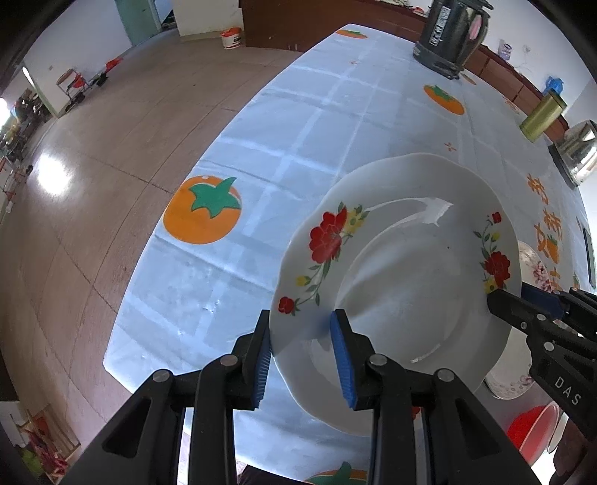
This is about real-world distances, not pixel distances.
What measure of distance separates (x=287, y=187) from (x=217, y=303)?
129 mm

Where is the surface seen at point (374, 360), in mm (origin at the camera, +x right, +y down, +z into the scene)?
(27, 38, 76)

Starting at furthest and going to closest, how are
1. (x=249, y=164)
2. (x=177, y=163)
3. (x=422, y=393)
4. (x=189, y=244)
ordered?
(x=177, y=163), (x=249, y=164), (x=189, y=244), (x=422, y=393)

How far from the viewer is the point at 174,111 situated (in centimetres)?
137.3

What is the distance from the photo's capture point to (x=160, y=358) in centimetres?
17.0

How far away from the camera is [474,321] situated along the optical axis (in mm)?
127

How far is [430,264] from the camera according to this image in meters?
0.136

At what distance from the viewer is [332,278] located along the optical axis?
0.121 m

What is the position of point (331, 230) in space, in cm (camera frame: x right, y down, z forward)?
(1.5, -1.3, 11.1)

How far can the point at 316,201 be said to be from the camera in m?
0.216

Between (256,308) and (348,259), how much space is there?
99mm

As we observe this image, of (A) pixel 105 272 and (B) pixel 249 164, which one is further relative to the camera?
(A) pixel 105 272

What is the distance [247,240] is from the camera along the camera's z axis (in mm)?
204

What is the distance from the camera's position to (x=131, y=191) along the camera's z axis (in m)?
1.147

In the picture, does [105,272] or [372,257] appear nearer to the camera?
[372,257]

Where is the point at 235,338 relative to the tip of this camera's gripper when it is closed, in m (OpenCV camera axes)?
(-0.055, 0.034, 0.049)

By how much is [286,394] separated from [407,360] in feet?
0.333

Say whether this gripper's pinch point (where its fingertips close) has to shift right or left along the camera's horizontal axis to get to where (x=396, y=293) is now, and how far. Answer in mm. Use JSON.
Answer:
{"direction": "right", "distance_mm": 61}

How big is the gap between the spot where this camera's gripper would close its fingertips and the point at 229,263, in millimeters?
97

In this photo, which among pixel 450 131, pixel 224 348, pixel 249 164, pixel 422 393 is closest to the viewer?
pixel 422 393

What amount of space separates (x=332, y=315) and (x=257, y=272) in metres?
0.097

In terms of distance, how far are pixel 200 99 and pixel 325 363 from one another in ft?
6.675

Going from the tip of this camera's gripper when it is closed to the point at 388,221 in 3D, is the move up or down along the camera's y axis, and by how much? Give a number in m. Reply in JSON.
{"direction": "up", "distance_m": 0.055}

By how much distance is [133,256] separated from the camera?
3.373 ft

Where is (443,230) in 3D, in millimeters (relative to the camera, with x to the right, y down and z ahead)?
(96, -18, 132)

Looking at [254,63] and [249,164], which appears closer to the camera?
[249,164]

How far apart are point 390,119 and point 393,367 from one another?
1.010 feet
